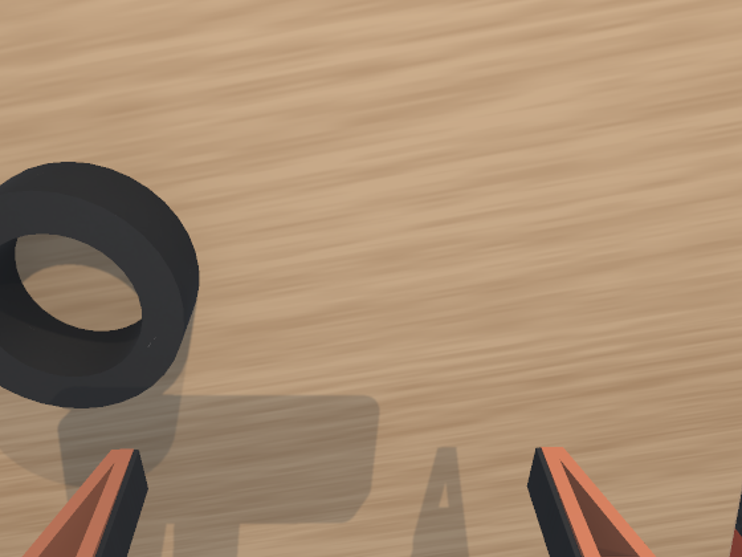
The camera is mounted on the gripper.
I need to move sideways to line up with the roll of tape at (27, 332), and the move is 7 centimeters to the left.
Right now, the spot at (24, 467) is 10 centimeters from the gripper tips.
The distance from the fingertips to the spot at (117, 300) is 7 centimeters.
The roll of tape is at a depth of 14 centimeters.
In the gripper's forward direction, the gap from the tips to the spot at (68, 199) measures 3 centimeters.
